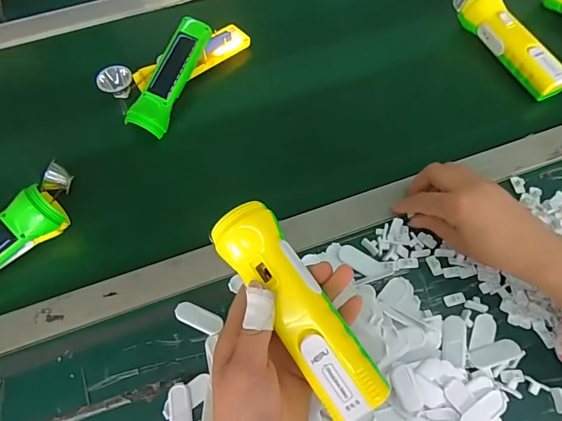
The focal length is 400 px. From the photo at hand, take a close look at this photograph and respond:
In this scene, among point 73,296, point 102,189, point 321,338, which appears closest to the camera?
point 321,338

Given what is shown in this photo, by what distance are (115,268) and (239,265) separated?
11.50 inches

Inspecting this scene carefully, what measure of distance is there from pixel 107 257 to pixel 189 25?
1.034ft

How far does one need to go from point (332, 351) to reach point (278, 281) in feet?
0.19

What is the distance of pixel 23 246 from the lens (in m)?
0.41

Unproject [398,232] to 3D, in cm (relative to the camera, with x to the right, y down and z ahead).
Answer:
(12.3, 2.3, 42.1)

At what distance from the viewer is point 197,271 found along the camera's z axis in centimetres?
42.0

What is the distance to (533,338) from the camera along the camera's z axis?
381 millimetres

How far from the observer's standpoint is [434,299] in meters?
0.40

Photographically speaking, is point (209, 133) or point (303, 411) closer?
point (303, 411)

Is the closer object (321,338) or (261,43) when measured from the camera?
(321,338)

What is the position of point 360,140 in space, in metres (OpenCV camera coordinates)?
(0.135, -0.120, 0.681)

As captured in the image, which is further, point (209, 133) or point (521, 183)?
point (209, 133)

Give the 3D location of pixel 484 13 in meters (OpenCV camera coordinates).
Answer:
(0.266, -0.258, 0.525)

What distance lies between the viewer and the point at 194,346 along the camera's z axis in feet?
1.25

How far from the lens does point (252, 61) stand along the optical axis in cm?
65.2

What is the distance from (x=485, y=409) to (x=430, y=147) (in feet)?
1.35

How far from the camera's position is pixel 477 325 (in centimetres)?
38.9

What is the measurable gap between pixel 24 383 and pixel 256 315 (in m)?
0.26

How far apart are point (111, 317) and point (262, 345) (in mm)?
208

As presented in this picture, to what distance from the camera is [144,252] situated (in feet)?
1.81

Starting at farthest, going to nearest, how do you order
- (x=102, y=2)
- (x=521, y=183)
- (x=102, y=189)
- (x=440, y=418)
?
(x=102, y=2)
(x=102, y=189)
(x=521, y=183)
(x=440, y=418)

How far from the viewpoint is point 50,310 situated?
397 mm
